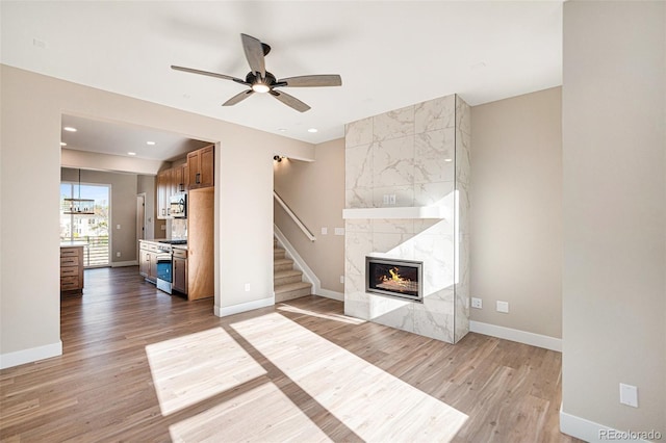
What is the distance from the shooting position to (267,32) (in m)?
2.35

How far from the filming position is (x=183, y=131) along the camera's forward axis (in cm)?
406

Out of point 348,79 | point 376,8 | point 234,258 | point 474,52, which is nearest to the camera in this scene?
point 376,8

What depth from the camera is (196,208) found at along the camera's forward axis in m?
5.45

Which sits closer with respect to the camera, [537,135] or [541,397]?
[541,397]

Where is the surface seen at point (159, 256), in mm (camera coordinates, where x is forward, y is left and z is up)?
(6242, 3562, -717)

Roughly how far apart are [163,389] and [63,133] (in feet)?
16.7

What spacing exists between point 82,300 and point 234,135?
13.5 ft

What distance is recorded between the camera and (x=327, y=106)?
391 cm

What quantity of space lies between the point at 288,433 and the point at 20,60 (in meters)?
3.93

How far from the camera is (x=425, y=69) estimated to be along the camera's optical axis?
9.59 feet

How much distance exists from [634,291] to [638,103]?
3.66ft

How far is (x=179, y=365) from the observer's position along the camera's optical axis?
2.95m

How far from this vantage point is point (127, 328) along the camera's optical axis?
3994 mm

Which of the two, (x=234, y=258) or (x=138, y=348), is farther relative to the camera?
(x=234, y=258)

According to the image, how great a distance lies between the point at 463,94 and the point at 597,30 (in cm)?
160

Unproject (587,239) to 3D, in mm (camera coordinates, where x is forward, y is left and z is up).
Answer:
(1943, -1628, -117)

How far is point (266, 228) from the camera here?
5.07 metres

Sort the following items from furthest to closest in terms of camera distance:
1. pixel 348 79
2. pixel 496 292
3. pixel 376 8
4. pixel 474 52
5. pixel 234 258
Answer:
pixel 234 258 > pixel 496 292 > pixel 348 79 > pixel 474 52 > pixel 376 8

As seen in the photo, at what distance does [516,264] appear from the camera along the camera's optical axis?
3596mm

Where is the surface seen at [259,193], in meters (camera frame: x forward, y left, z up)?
(4.96, 1.20, 0.45)

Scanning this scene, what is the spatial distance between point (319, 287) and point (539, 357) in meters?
3.57

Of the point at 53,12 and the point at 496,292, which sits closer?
the point at 53,12
